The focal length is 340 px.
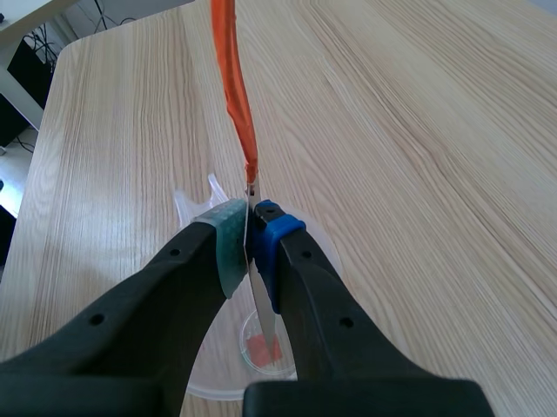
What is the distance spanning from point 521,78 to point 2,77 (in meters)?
0.899

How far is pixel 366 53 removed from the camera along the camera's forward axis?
395 mm

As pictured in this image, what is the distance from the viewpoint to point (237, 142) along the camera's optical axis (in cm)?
34.3

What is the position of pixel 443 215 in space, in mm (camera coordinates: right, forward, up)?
(120, 255, -6)

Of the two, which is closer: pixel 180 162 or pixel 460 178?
pixel 460 178

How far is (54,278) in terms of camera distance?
0.285m

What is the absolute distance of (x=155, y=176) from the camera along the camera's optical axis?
33.6 centimetres

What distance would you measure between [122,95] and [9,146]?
75.66 inches

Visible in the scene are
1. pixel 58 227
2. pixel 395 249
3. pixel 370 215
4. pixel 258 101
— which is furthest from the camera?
pixel 258 101

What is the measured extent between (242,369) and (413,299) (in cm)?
12.0

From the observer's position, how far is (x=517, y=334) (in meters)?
0.200

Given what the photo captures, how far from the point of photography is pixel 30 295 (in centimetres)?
27.8

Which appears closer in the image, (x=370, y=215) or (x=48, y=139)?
(x=370, y=215)

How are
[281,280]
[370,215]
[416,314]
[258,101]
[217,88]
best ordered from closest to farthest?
[281,280] < [416,314] < [370,215] < [258,101] < [217,88]

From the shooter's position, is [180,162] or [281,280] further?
[180,162]

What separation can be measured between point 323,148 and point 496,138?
14.9 cm

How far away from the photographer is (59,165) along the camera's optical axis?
1.228 feet

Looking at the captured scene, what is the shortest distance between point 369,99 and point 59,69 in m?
0.476

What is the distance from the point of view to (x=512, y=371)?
190 mm

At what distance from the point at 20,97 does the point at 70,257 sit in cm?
65.8

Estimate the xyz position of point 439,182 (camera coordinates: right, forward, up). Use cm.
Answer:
(12.5, 27.3, 1.9)

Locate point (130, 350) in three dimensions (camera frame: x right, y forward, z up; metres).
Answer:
(-0.028, 0.061, -0.026)

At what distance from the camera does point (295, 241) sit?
0.308ft
